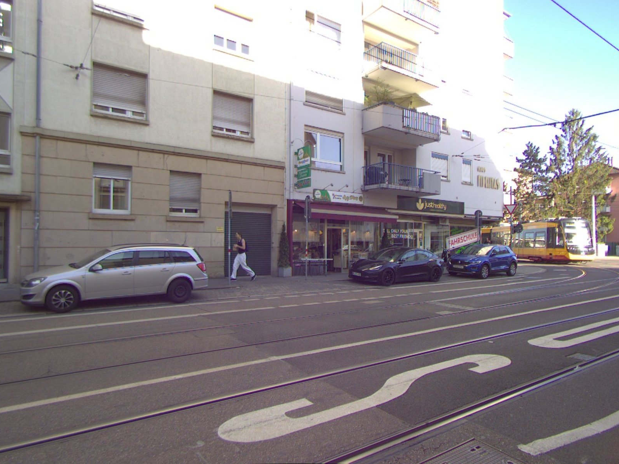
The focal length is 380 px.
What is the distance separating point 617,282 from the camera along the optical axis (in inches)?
553

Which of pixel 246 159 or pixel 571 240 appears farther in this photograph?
pixel 571 240

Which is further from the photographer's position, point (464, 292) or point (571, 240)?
point (571, 240)

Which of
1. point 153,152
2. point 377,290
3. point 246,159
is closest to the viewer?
point 377,290

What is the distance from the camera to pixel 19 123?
1125 centimetres

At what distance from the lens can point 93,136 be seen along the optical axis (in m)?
12.4

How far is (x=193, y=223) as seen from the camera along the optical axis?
14.4 meters

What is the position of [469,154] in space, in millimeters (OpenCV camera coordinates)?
(10234, -4750, 24657)

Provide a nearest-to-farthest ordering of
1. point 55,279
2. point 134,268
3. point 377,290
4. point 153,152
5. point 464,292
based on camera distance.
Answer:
point 55,279 < point 134,268 < point 464,292 < point 377,290 < point 153,152

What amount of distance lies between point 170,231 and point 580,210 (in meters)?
69.4

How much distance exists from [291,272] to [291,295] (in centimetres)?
588

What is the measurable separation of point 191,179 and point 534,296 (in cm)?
1190

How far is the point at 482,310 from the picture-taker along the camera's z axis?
8.22 metres

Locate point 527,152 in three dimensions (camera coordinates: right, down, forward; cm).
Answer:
(3326, -1169, 5904)

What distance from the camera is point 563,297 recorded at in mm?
10067

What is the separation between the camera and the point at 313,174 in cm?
1756

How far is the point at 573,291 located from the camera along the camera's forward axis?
451 inches

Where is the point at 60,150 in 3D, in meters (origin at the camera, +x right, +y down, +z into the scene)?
(-7.89, -2.49, 11.93)

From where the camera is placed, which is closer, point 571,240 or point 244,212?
point 244,212

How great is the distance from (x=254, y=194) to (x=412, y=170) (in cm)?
1011

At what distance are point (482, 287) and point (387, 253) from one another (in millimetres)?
5115

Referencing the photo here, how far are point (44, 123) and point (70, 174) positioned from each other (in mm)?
1638

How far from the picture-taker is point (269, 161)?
636 inches
